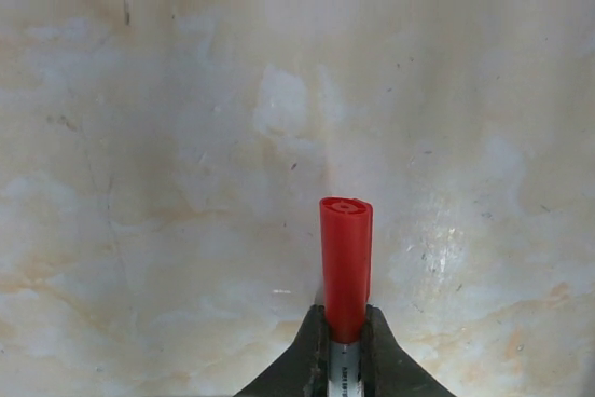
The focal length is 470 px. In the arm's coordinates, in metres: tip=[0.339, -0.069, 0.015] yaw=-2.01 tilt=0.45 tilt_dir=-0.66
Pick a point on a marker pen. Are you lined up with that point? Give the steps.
Marker pen: at (345, 270)
Where the gripper would land: (348, 319)
Error right in the picture ≈ -0.002 m
Error up in the picture ≈ 0.029 m
Picture right, in the arm's axes = (cos(yaw), sin(yaw)) = (cos(-2.01), sin(-2.01)) = (-0.425, -0.905)
Picture up, in the arm's axes = (-sin(yaw), cos(yaw)) = (0.905, -0.425)
Move = error right × picture right + error up × picture up = -0.002 × (-0.425, -0.905) + 0.029 × (0.905, -0.425) = (0.027, -0.011) m
Target = tip + move = (0.339, -0.069) + (0.027, -0.011) = (0.366, -0.080) m
Length of the move = √(0.027² + (-0.011)²) = 0.029 m
Lined up (within 0.02 m)? 0.029 ≥ 0.02, so no
